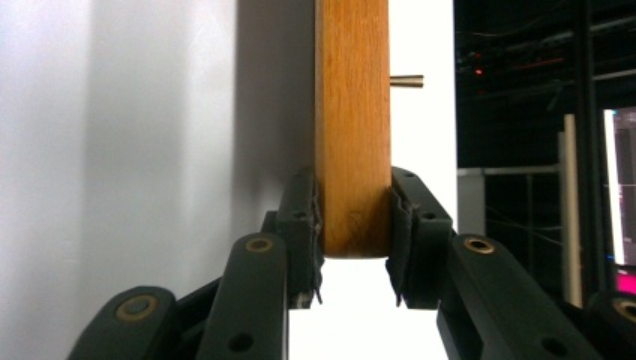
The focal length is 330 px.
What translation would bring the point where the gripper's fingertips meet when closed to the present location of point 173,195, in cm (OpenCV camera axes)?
(-6.8, 0.0, 2.0)

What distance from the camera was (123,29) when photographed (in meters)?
0.119

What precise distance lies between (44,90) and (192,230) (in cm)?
7.0

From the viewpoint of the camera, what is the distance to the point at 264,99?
173mm

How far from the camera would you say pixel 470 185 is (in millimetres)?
1664

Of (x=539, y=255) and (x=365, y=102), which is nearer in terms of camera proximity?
(x=365, y=102)

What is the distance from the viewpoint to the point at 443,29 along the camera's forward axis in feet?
1.345

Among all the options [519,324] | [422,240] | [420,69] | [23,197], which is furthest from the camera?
[420,69]

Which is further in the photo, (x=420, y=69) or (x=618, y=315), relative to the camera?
(x=420, y=69)

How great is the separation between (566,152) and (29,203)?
137.6 centimetres

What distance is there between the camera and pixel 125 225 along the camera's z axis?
11.8 centimetres

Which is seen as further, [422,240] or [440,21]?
[440,21]

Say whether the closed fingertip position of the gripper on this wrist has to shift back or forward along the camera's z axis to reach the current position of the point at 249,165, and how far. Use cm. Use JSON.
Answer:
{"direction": "forward", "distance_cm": 5.2}

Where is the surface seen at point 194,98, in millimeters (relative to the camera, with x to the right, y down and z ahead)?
(-53, -35, 141)

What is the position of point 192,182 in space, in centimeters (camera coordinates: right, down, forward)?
(-5.3, 0.1, 14.0)

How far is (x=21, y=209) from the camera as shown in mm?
96

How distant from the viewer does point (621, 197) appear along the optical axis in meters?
1.389

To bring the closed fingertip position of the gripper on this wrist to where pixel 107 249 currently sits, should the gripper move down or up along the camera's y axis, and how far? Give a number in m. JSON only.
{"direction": "down", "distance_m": 0.018}

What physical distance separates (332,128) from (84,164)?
85 millimetres

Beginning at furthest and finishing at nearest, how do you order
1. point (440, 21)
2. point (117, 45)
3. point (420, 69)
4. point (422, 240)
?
1. point (440, 21)
2. point (420, 69)
3. point (117, 45)
4. point (422, 240)

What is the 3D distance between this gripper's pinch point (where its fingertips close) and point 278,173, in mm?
74

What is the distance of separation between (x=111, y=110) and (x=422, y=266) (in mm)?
115

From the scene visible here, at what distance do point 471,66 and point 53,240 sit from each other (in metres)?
2.224

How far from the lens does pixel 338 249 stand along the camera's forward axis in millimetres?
92

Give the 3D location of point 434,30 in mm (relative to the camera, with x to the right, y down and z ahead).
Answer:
(138, -176, 383)

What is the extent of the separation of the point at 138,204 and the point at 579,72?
1277mm

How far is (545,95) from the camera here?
1.426m
